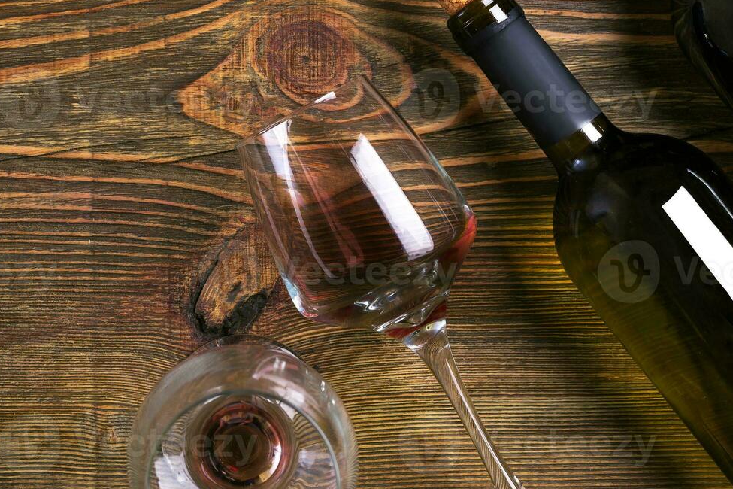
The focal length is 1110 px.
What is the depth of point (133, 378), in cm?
56.7
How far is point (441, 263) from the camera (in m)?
0.501
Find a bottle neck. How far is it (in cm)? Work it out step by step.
Location: (530, 77)
Edges: (470, 4), (587, 150)
Size in the image = √((587 - 470)² + (150 - 4)²) = 187 px
True size ≈ 8.0 cm
Distance from the camera = focal length × true size / size in the image = 1110 × 8.0 / 187 = 47.5 cm
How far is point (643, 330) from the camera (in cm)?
49.4
